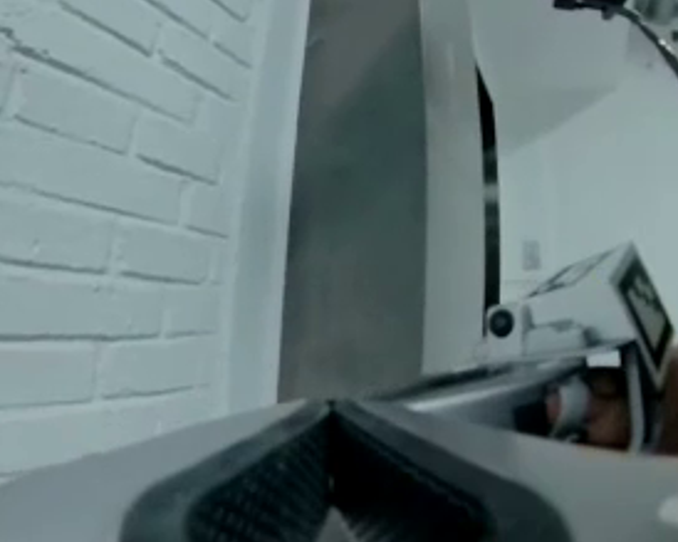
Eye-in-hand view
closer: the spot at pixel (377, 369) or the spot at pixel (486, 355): The spot at pixel (486, 355)
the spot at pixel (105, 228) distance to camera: 319 millimeters
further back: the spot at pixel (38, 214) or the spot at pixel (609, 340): The spot at pixel (38, 214)
